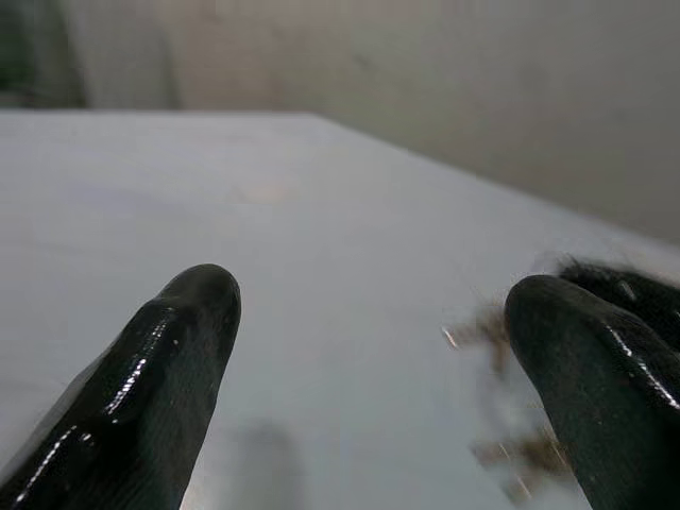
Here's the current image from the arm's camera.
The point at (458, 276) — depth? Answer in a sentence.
From the viewpoint of this photo, the point at (458, 276) is 12 inches away.
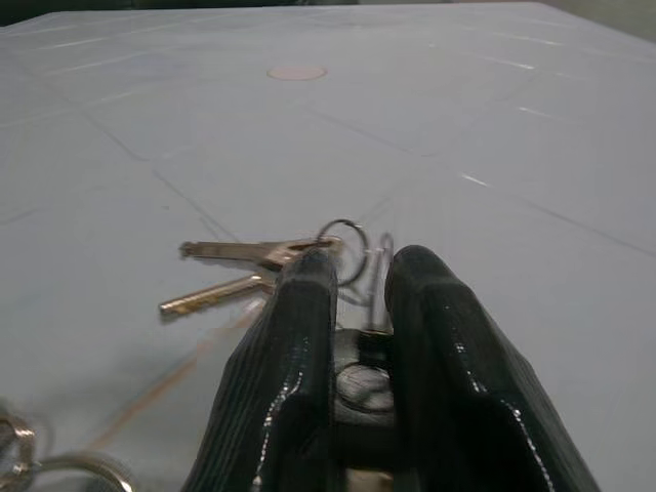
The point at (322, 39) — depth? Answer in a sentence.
From the viewpoint of this photo, the point at (322, 39) is 17 inches away.
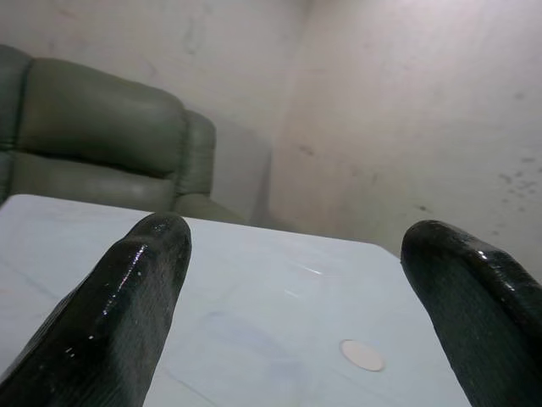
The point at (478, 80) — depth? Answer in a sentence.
From the viewpoint of this photo, the point at (478, 80) is 36 inches away.
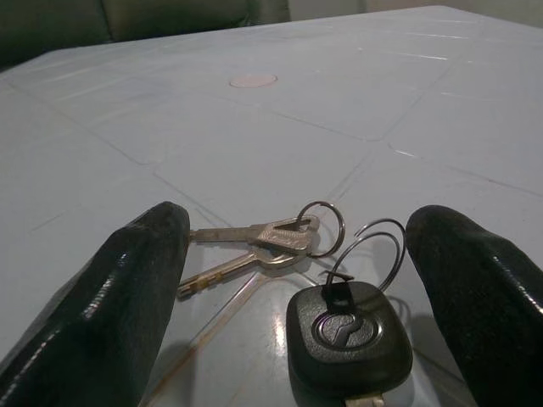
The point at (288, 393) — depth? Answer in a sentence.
From the viewpoint of this photo, the point at (288, 393) is 4 inches away.
